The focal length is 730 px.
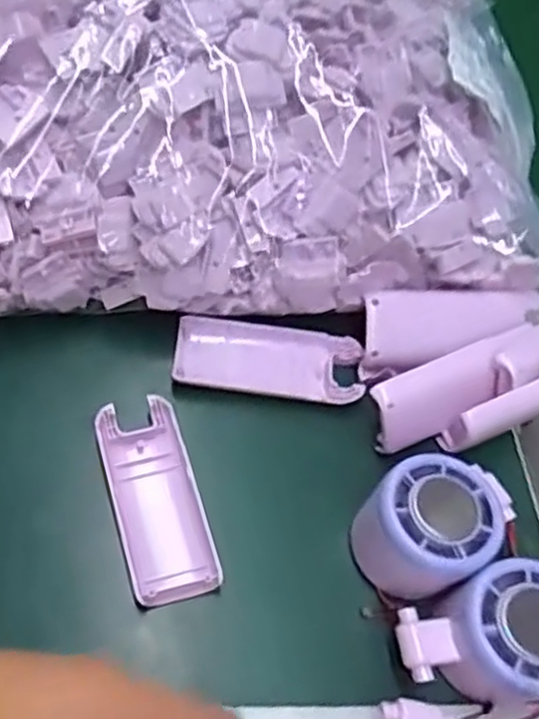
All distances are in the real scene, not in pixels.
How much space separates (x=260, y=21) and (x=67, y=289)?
0.578 ft

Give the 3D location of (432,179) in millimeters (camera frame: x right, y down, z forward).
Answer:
(84, -95, 403)

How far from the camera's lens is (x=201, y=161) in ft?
1.256

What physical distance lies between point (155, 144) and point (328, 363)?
0.154 meters

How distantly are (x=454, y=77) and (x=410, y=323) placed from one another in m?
0.135

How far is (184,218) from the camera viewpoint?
0.378 m

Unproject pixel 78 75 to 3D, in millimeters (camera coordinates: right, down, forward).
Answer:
(-100, -147, 371)

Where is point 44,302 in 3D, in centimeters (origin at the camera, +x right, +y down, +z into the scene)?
(-12.6, -3.2, 39.5)

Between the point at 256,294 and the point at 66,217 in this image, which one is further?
the point at 256,294

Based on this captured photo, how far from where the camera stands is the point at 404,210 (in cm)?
39.8

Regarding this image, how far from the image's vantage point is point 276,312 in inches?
16.57

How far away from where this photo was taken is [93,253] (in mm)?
388

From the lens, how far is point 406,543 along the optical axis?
332 mm

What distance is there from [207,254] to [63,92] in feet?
0.371

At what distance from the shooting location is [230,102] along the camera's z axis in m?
0.383

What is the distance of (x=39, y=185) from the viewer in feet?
1.200

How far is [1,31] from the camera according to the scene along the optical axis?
391 mm

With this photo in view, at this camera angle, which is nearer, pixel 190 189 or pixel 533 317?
pixel 190 189

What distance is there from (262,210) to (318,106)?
6.2 centimetres

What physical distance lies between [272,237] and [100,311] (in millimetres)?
107
